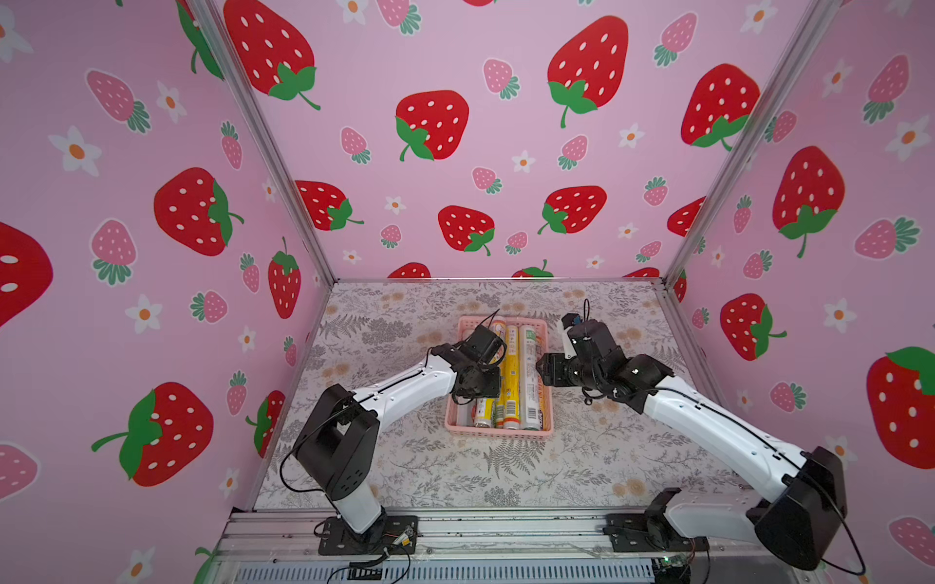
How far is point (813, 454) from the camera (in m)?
0.42
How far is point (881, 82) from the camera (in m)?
0.60
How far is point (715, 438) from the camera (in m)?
0.47
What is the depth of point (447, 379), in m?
0.60
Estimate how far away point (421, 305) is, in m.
1.17
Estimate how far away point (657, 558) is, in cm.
73.3
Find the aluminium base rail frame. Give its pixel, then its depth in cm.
(570, 546), 74.2 cm
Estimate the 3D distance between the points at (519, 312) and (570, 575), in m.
0.69
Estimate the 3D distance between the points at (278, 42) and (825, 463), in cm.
116.4
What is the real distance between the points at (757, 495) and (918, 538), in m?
0.37
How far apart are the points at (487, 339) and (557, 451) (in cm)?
37.8
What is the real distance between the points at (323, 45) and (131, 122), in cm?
40.0
